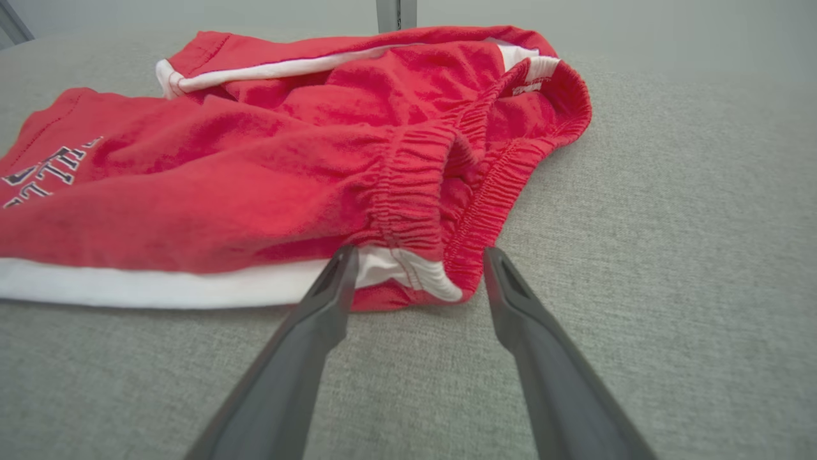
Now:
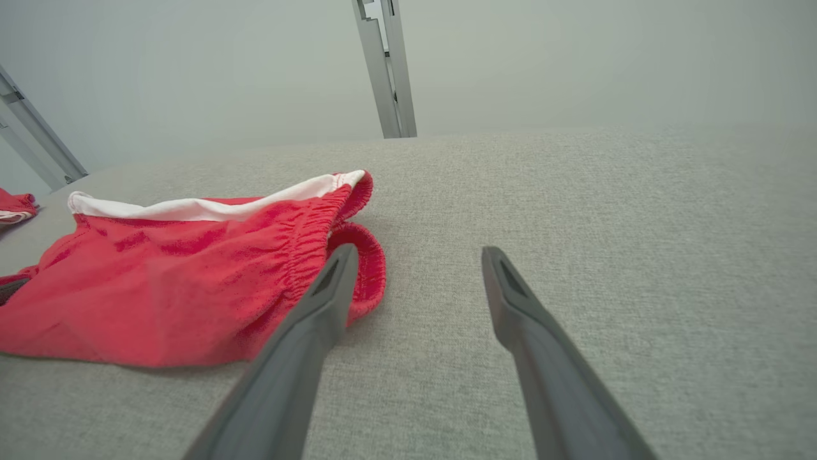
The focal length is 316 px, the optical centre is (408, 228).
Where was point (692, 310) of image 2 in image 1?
[682, 212]
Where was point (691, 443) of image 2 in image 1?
[665, 319]
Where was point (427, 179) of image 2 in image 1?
hidden
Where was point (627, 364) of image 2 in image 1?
[613, 248]
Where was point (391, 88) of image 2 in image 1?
out of view
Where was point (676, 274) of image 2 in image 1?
[671, 181]
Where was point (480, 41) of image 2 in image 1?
out of view
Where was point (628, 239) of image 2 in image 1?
[629, 146]
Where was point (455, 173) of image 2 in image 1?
hidden
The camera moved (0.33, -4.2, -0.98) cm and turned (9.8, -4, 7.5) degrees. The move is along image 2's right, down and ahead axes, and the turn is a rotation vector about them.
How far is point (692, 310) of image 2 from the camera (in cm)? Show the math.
Match in image 1: (682, 212)
Lens distortion: small
Corrected for the turn = (682, 212) rotated by (-9.8, 4, -7.5) degrees = (721, 227)
Parallax in y = 227 - 310 = -83 px
Pixels from centre = 227 - 228 = -1 px
Depth = (focal length * move down - pixels from centre * move ahead) / parallax = (316 * (-4.2) - (-1) * (-0.98)) / (-83) = (-1327.2 - 0.98) / (-83) = -1328.18 / (-83) = 16.0 cm
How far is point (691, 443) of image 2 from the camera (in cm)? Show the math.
Match in image 1: (665, 319)
Lens distortion: too large to triangulate
Estimated depth ≈ 11.6 cm
